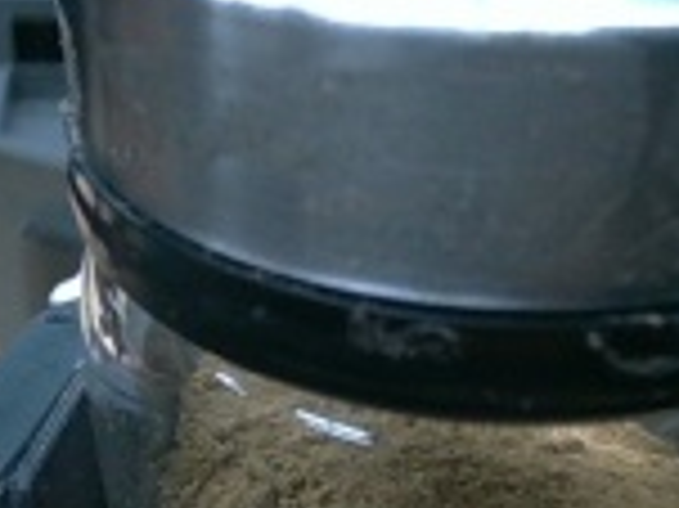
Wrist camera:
If I'm looking through this camera, how far away is the jar located at 483,424 in cm? Answer in JSON.

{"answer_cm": 5.4}

Assess if pixel 272,343 is at a larger distance from the camera than pixel 56,236. Answer in JSON.

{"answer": false}

From where this photo was taken, how far away is pixel 168,483 in cm? Answer in JSON.

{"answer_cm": 6.5}

Range to pixel 186,137 in cm? Answer in JSON.

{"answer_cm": 5.2}

